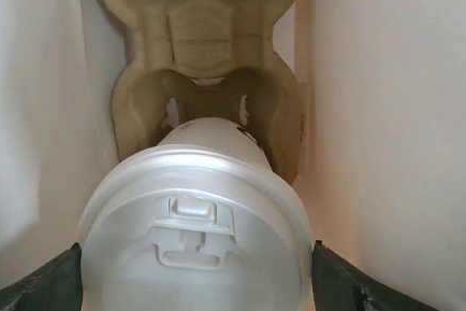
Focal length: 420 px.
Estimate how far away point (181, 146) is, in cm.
14.1
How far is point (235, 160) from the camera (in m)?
0.14
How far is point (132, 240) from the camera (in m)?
0.14
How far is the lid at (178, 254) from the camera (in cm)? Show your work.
True span ≈ 8.0 cm
Edge pixels: (80, 221), (305, 297)
Apparent span = sqrt((305 - 80)^2 + (297 - 221)^2) = 237 px
Distance from the camera = focal length * true span / apparent span = 420 * 8.0 / 237 = 14.2 cm
